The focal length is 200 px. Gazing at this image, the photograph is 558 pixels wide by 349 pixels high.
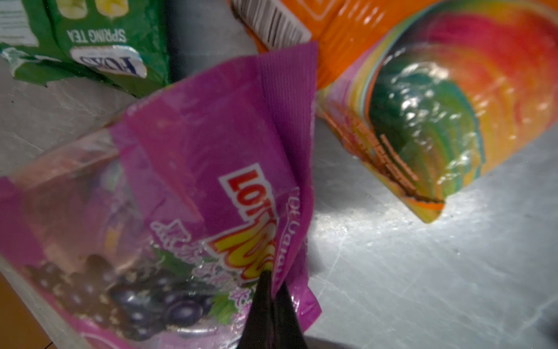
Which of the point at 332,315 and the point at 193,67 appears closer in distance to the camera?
the point at 193,67

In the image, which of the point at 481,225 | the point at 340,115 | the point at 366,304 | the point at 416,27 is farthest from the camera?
the point at 366,304

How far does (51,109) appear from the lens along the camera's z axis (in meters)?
0.16

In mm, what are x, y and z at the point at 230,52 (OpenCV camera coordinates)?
(-22, -58, 103)

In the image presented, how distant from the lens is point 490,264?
0.09 meters

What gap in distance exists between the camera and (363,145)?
0.236 ft

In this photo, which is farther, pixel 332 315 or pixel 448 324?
pixel 332 315

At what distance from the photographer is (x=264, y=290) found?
0.253 ft

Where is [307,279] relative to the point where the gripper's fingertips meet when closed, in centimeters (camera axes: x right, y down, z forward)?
(2.3, 1.4, 3.1)

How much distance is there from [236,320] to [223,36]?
13.2 cm

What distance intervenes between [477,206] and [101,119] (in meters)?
0.24

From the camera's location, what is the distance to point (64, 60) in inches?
4.25

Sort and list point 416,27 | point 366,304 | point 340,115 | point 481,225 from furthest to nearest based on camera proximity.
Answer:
point 366,304 > point 481,225 > point 340,115 > point 416,27

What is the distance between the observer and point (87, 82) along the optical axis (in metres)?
0.14

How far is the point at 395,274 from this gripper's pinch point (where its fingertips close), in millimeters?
73

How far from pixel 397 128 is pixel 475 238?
3.09 inches

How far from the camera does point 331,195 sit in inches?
4.28

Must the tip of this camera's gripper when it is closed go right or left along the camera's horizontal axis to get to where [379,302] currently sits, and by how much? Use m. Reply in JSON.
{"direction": "right", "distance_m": 0.067}

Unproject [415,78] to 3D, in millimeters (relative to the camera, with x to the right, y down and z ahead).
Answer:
(39, -23, 53)

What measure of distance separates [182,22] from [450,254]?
7.14 inches

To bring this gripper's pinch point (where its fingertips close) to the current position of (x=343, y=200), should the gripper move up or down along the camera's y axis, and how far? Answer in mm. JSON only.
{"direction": "up", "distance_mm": 36}

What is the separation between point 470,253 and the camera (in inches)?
3.75

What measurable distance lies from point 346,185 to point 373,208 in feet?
0.06

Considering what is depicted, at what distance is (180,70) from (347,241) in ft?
0.45

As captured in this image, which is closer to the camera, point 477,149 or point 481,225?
point 477,149

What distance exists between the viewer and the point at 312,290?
0.439 ft

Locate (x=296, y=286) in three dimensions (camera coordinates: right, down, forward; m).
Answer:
(0.014, 0.061, 0.110)
